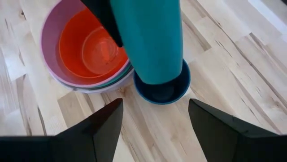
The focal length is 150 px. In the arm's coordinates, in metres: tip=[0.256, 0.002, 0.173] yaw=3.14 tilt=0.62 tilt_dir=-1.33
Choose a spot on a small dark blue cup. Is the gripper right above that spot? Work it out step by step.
Small dark blue cup: at (162, 90)
Where the gripper would land: (165, 113)
Error right in the picture ≈ -0.004 m
Error up in the picture ≈ 0.044 m
Picture right, in the arm's axes = (cos(yaw), sin(yaw)) = (cos(3.14), sin(3.14)) = (-1.000, 0.002)
Picture up, in the arm's axes = (-sin(yaw), cos(yaw)) = (-0.002, -1.000)
Move = error right · picture right + error up · picture up = -0.004 · (-1.000, 0.002) + 0.044 · (-0.002, -1.000) = (0.004, -0.044) m
New position = tip + move = (0.256, 0.002) + (0.004, -0.044) = (0.260, -0.042) m
Distance to move = √(0.004² + (-0.044)²) = 0.044 m
Lined up (within 0.02 m)? 0.044 ≥ 0.02, so no
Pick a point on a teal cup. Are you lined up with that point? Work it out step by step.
Teal cup: at (152, 40)
Where the gripper would land: (165, 113)
Error right in the picture ≈ -0.004 m
Error up in the picture ≈ 0.061 m
Picture right, in the arm's axes = (cos(yaw), sin(yaw)) = (cos(3.14), sin(3.14)) = (-1.000, 0.002)
Picture up, in the arm's axes = (-sin(yaw), cos(yaw)) = (-0.002, -1.000)
Move = error right · picture right + error up · picture up = -0.004 · (-1.000, 0.002) + 0.061 · (-0.002, -1.000) = (0.004, -0.061) m
New position = tip + move = (0.256, 0.002) + (0.004, -0.061) = (0.260, -0.059) m
Distance to move = √(0.004² + (-0.061)²) = 0.061 m
Lined up (within 0.02 m)? 0.061 ≥ 0.02, so no
